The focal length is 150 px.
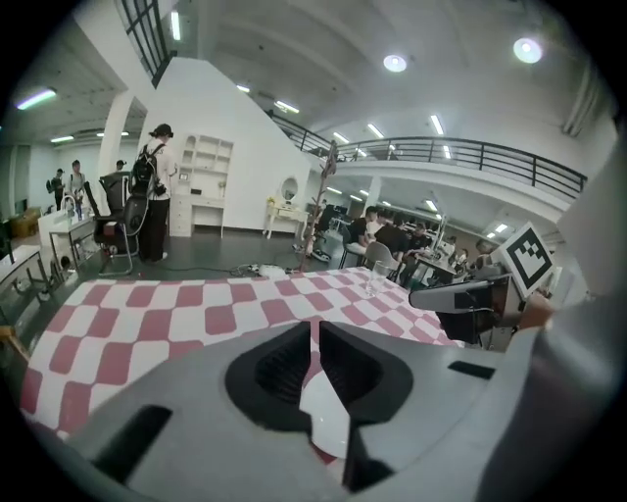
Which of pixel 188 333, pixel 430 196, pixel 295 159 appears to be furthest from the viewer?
pixel 430 196

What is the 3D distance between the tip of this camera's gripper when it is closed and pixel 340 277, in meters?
0.539

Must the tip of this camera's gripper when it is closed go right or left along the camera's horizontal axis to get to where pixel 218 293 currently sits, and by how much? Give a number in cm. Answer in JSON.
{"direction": "left", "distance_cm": 25.8}

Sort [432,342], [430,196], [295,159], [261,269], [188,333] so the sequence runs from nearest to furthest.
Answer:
[188,333] < [432,342] < [261,269] < [295,159] < [430,196]

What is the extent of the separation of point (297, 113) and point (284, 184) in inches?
226.02

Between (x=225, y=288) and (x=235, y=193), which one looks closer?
(x=225, y=288)

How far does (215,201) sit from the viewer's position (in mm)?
2378

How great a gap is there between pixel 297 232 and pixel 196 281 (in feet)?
12.795

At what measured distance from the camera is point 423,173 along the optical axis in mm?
2978

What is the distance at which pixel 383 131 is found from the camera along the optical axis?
5492mm

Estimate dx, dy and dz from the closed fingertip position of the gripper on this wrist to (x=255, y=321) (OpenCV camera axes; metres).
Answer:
(-0.140, 0.106, 0.192)

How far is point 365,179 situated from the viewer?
16.926 ft

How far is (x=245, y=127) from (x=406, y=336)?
3958 millimetres

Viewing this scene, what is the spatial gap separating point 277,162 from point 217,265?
2793 millimetres

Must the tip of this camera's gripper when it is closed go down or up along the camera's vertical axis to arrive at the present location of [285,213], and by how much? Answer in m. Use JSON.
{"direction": "up", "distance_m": 0.911}

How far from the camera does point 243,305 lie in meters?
0.336

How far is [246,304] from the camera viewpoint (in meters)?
0.343

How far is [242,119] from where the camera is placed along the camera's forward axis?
92.04 inches

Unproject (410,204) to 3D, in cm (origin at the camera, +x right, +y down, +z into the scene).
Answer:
(385.1, -182.4, 513.2)

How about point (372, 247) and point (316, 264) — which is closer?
point (372, 247)

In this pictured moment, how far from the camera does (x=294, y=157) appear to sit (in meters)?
3.450

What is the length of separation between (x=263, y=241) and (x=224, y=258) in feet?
3.945

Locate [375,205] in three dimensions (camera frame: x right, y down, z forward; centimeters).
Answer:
(190.2, -138.5, 426.5)

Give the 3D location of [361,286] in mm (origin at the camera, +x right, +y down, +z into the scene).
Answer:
(203, 154, 598)

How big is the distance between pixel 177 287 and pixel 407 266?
3.155m

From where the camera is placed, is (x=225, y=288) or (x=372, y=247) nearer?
(x=225, y=288)

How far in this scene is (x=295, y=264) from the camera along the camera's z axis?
247.3cm
